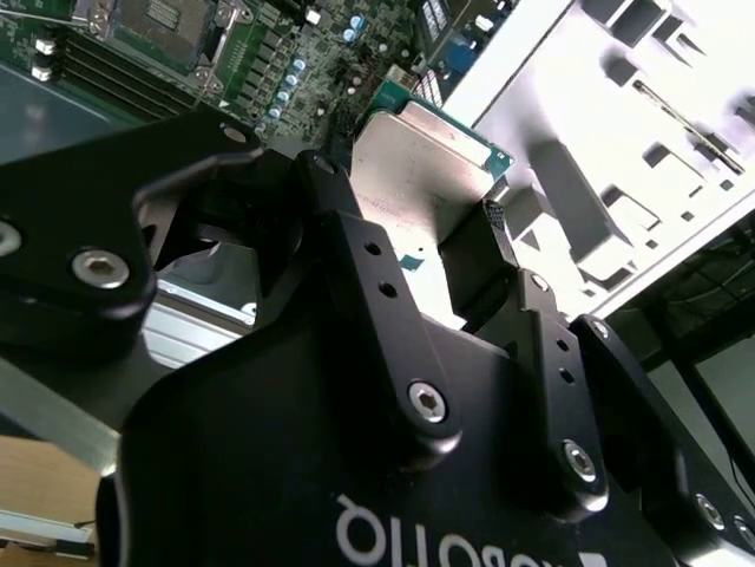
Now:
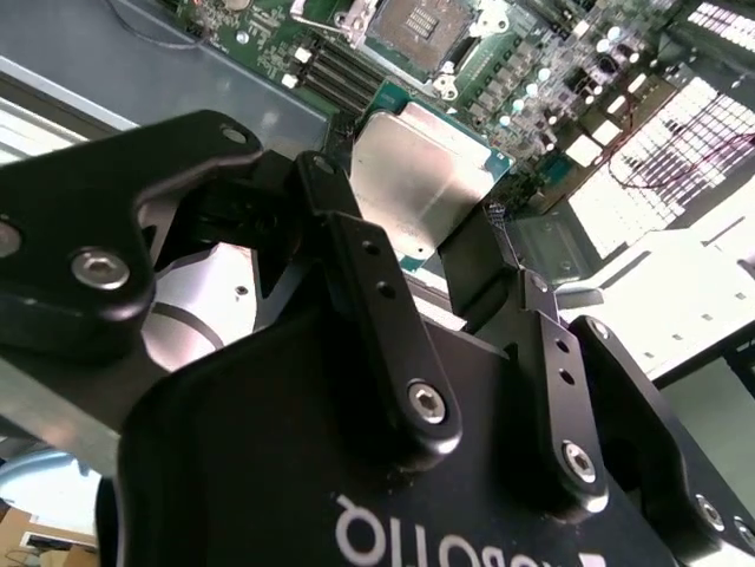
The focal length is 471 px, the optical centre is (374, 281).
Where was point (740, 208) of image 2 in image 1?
hidden
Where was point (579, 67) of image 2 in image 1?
[339, 58]
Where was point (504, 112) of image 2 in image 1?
[275, 104]
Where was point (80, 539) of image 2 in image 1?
[19, 536]
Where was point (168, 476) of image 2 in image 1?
on the gripper
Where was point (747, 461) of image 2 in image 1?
hidden
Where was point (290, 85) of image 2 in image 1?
[43, 79]
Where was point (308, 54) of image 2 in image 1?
[48, 46]
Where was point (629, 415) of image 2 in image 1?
on the gripper
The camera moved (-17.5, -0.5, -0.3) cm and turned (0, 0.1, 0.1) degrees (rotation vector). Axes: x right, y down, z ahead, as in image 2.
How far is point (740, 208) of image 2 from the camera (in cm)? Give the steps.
Same point in image 1: hidden, so can't triangulate
Depth: about 23.7 cm
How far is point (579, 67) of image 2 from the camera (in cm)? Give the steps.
Same point in image 1: (339, 58)
Lens distortion: small
Corrected for the turn = (339, 58) rotated by (0, -0.1, -0.1) degrees = (338, 58)
Parallax in x = 338 - 579 = -241 px
Pixels from centre = 338 - 374 = -36 px
Depth = (focal length * move right - pixels from centre * move ahead) / parallax = (471 * (-17.5) - (-36) * (-0.3)) / (-241) = (-8242.5 - 10.8) / (-241) = -8253.3 / (-241) = 34.2 cm
